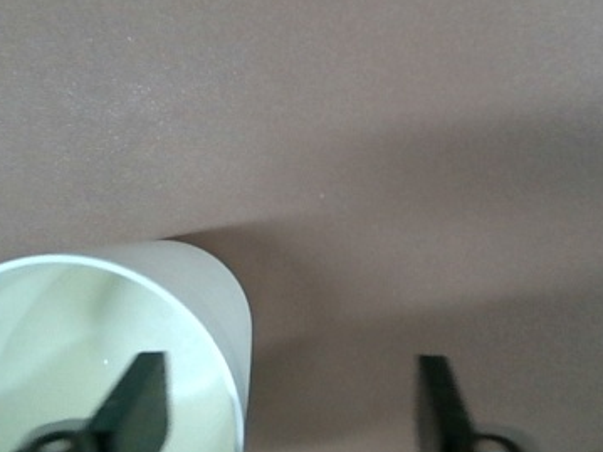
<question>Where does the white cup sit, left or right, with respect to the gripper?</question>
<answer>left</answer>
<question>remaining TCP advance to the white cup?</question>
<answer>around 0.024m</answer>
